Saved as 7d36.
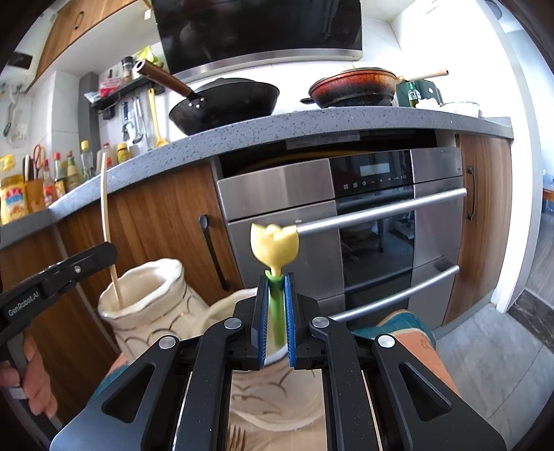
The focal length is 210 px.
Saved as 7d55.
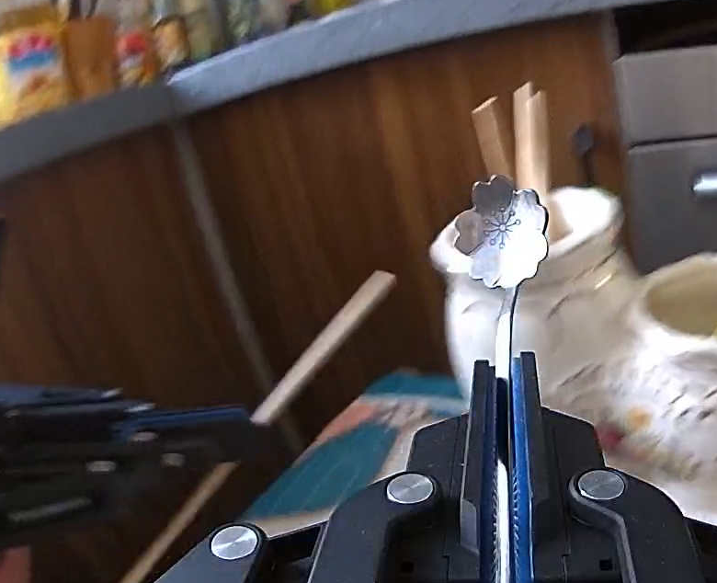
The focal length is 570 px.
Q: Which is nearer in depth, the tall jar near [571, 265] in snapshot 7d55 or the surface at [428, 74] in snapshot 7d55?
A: The tall jar near [571, 265] in snapshot 7d55
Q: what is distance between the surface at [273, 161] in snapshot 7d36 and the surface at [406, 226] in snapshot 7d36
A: 32.0cm
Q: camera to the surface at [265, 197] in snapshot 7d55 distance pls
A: 61.6cm
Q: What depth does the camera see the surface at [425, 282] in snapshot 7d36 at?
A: 41.7cm
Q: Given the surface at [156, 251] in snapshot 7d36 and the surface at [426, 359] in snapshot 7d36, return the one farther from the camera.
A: The surface at [156, 251] in snapshot 7d36
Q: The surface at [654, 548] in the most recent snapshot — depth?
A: 6.1cm
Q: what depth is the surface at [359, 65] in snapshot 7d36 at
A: 77.9cm
